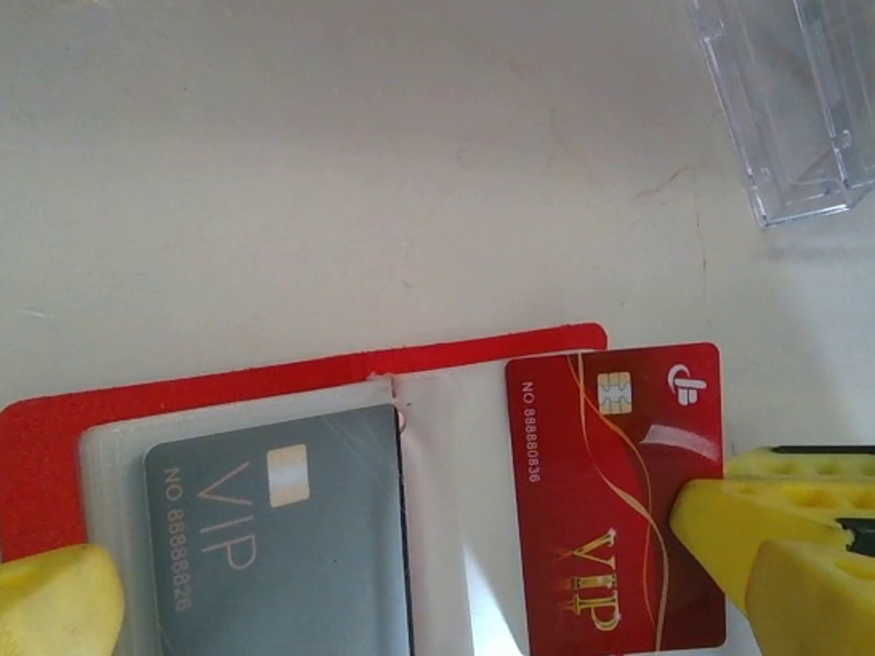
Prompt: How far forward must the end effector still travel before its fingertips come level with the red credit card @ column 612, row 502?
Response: 6.2 centimeters

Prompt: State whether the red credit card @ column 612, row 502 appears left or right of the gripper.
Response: right

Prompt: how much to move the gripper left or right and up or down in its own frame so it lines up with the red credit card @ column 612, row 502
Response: right by 4.9 centimeters and down by 3.8 centimeters

